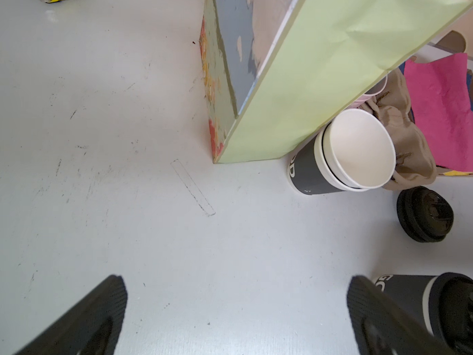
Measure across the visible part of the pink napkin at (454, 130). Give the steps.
True size ≈ 20.5 cm
Edges: (432, 62), (468, 171)
Apparent size = √((468 - 432)² + (171 - 62)²) = 115 px
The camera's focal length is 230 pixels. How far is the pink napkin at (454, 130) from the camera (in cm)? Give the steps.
Depth = focal length · true size / apparent size = 230 · 20.5 / 115 = 41.0 cm
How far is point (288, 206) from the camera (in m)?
0.345
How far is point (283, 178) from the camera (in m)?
0.356
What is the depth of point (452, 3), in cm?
12.4
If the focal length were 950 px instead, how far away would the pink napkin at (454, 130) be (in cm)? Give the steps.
Depth = focal length · true size / apparent size = 950 · 20.5 / 115 = 169.3 cm
